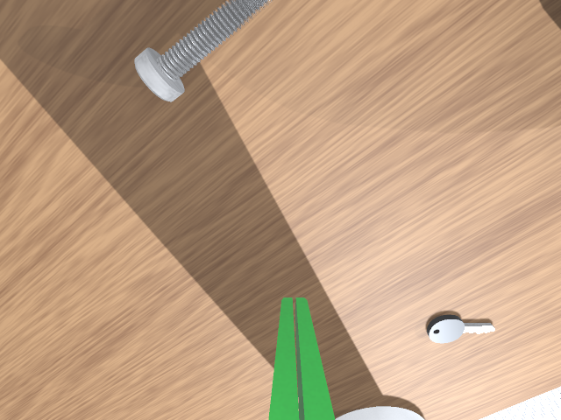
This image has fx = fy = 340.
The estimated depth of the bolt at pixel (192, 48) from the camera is 121 millimetres.
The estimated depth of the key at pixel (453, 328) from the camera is 213 millimetres.
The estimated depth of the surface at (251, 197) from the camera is 166 millimetres.
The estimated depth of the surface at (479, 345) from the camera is 228 millimetres.
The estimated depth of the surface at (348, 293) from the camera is 200 millimetres.
